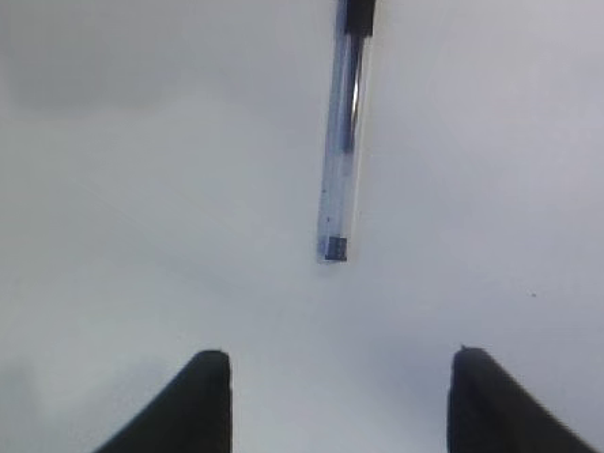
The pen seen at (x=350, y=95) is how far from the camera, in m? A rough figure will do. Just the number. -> 0.24
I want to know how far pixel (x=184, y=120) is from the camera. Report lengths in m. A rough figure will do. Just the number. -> 0.24
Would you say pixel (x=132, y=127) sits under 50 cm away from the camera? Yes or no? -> Yes
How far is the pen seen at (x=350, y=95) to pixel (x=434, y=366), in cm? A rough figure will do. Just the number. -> 11
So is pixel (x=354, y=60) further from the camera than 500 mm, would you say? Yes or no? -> No
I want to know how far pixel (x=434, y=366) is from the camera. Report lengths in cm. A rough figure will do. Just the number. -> 25
